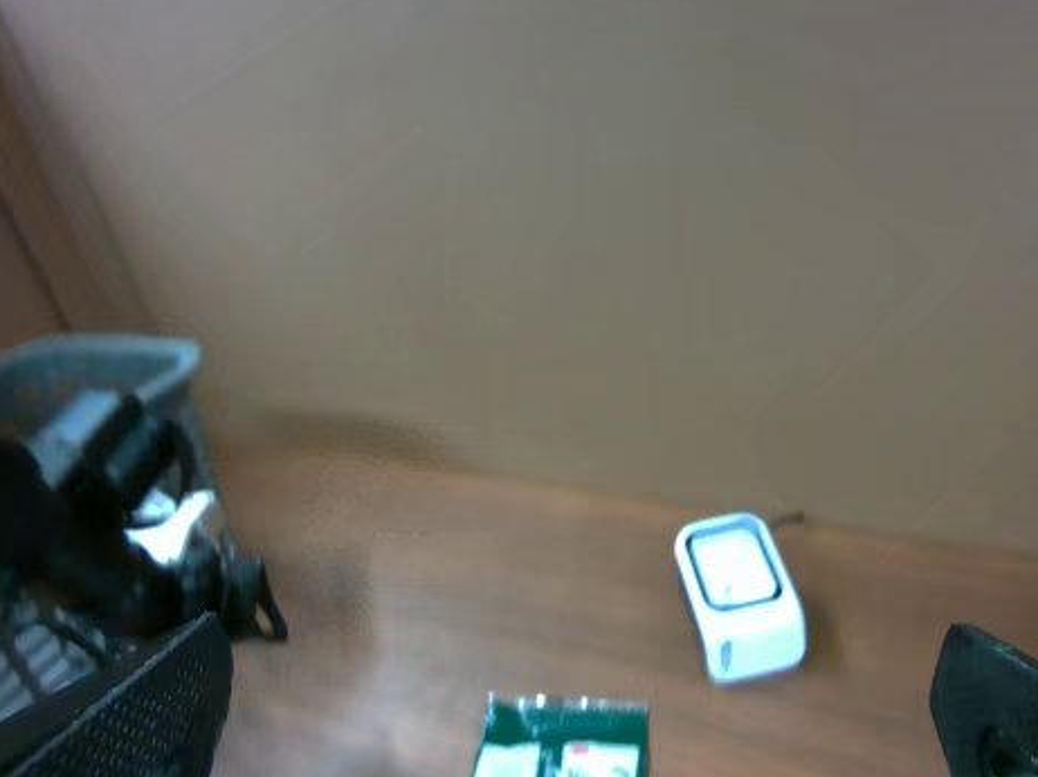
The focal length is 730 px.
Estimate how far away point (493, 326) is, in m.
0.824
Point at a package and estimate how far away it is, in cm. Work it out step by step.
Pixel: (567, 744)
Edge pixels: (481, 745), (645, 745)
Span in pixels = 645 − 481 = 164 px
True span ≈ 13.7 cm
Depth = focal length × true span ÷ span in pixels = 730 × 13.7 ÷ 164 = 61.0 cm
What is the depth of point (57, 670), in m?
0.629
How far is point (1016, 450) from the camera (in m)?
0.667
